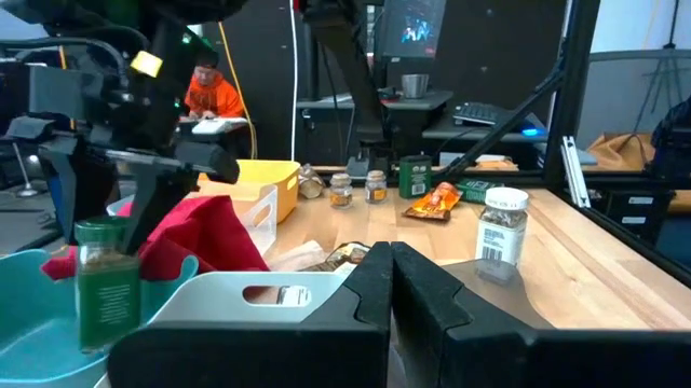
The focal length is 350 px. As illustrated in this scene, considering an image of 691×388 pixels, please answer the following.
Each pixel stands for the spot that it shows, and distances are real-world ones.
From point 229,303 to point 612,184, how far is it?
778mm

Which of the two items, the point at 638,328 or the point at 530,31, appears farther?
the point at 530,31

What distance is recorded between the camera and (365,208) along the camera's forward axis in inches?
25.43

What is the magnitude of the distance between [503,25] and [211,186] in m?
2.96

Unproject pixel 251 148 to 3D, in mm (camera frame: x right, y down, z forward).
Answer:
(-695, -353, 2487)

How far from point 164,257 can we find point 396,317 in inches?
11.75

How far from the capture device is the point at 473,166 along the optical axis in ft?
2.68

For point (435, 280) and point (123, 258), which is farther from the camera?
point (123, 258)

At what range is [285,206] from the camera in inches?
23.80

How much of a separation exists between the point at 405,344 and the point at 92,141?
0.31 meters

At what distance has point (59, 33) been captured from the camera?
259mm

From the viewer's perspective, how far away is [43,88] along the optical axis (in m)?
0.24

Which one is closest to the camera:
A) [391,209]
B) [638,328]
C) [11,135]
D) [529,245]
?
[11,135]

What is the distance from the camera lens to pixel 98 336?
0.915 feet

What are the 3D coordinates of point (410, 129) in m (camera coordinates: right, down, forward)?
(0.188, -0.206, 1.060)

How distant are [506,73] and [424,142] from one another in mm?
2309

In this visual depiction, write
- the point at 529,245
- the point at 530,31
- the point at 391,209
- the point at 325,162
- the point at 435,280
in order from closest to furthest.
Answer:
the point at 435,280, the point at 529,245, the point at 391,209, the point at 325,162, the point at 530,31

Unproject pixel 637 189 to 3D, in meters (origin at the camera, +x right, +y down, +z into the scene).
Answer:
(0.595, -0.018, 0.712)

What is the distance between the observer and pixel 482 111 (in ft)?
3.85

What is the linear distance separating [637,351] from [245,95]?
3.10 metres

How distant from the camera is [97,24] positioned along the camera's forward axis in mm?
262

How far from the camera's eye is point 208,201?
39.4cm

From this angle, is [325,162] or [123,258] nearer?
[123,258]
